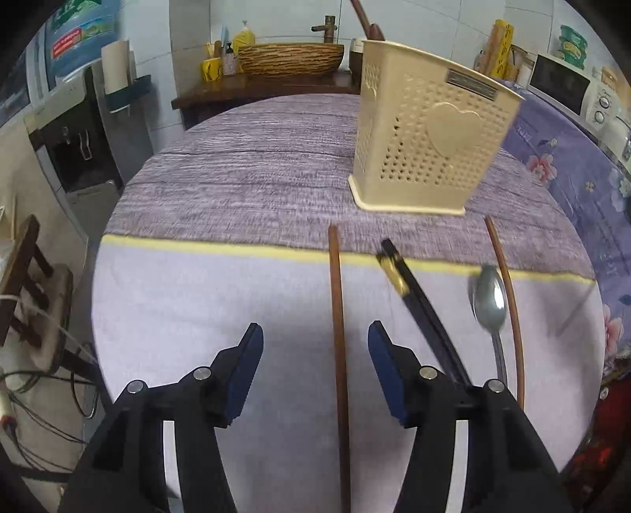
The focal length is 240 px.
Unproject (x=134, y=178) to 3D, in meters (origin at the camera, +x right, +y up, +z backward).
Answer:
(-0.256, 0.122, -0.254)

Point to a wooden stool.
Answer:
[23, 284]

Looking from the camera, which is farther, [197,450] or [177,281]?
[177,281]

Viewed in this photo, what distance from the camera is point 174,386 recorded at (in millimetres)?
68

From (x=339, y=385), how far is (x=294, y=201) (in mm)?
167

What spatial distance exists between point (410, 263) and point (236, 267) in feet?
0.461

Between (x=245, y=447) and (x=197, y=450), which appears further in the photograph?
(x=245, y=447)

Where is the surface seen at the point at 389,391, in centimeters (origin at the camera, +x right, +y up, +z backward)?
(2.7, -4.7, -7.8)

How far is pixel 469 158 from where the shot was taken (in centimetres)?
17.6

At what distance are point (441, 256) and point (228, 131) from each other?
34.9 centimetres

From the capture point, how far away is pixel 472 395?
0.061 metres

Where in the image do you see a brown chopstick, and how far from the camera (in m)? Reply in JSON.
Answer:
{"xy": [337, 315], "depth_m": 0.160}

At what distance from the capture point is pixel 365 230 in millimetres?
209

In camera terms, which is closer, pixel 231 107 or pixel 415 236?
pixel 415 236

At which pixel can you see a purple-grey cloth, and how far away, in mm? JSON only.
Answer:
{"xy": [256, 177], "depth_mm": 250}

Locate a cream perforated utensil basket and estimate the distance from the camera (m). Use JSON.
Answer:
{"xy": [426, 130], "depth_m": 0.156}

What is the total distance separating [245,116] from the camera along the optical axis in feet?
1.228

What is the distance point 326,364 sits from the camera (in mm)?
140

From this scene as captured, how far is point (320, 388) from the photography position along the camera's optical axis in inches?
5.16

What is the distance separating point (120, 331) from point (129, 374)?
37 mm

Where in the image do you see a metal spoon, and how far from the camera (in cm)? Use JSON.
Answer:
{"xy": [489, 304], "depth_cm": 15.4}

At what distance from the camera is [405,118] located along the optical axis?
147 millimetres
